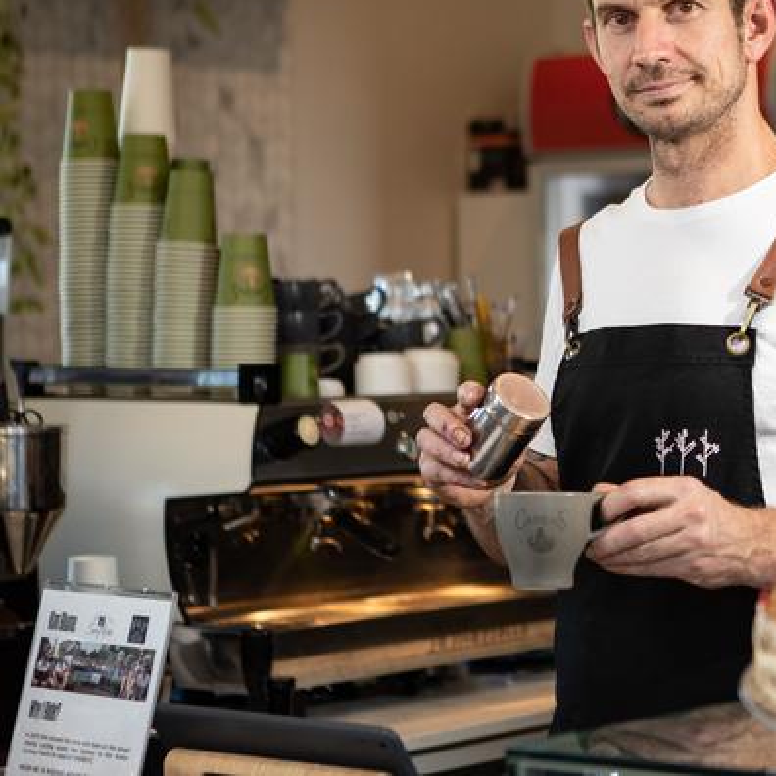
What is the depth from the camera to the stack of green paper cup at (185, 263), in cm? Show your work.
Edge pixels: (193, 158), (180, 369)
Physical span across the line of sight ≈ 32.7 cm
Apparent span = √((193 − 180)² + (369 − 158)²) = 211 px
Focal length ≈ 2160 px
Distance from the camera = focal length × physical span ÷ apparent span = 2160 × 32.7 ÷ 211 = 334.7 cm
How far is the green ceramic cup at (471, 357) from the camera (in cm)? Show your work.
Edge pixels: (462, 325), (473, 381)
Physical span across the line of sight ≈ 9.8 cm
Apparent span = √((473 − 462)² + (381 − 325)²) = 57 px
Distance from the camera = focal length × physical span ÷ apparent span = 2160 × 9.8 ÷ 57 = 371.4 cm
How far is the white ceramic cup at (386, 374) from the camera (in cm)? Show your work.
Edge pixels: (353, 374), (411, 374)
Physical span across the line of sight ≈ 9.5 cm
Apparent span = 411 − 353 = 58 px
Distance from the camera = focal length × physical span ÷ apparent span = 2160 × 9.5 ÷ 58 = 353.8 cm
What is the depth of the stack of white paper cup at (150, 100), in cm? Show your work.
Edge pixels: (129, 47), (171, 153)
Physical span across the line of sight ≈ 18.5 cm
Apparent span = √((171 − 129)² + (153 − 47)²) = 114 px
Distance from the camera = focal length × physical span ÷ apparent span = 2160 × 18.5 ÷ 114 = 350.5 cm
